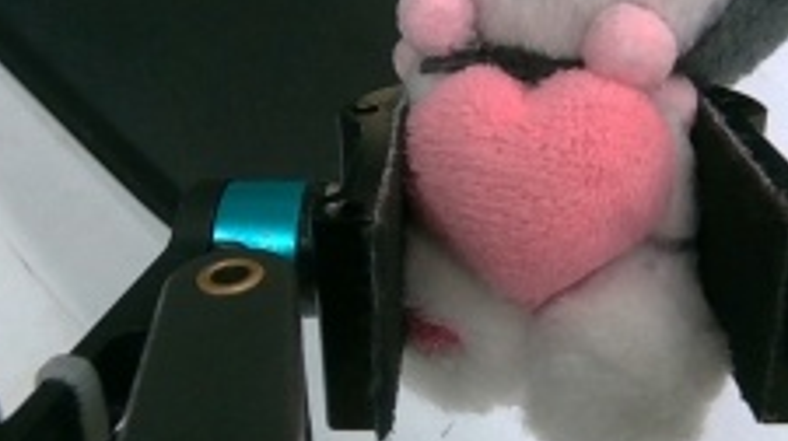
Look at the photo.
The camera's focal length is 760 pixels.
Prompt: Which direction, left or right, would a camera pan that heads toward the heart at column 541, row 162?
a) left b) right
Response: b)

Prompt: Rotating the image by a full turn, which half holds the heart at column 541, row 162, right or left?
a) right b) left
Response: a)

